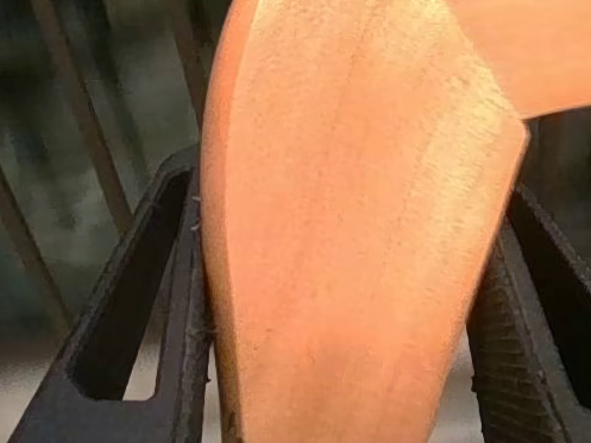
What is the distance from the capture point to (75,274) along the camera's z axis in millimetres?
983

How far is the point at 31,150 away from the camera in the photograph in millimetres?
867

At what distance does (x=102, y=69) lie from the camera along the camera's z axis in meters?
0.81

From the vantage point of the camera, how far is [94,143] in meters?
0.86

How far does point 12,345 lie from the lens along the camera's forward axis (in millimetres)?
1037
